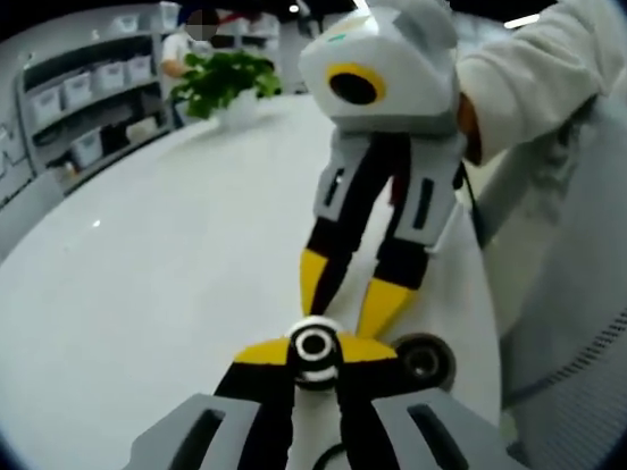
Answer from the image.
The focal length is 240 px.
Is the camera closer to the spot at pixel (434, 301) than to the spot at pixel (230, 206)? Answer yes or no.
Yes
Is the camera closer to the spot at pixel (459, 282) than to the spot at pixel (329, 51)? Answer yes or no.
No
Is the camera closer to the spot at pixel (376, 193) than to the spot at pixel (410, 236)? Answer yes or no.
No
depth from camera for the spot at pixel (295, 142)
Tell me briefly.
Approximately 0.492 m.
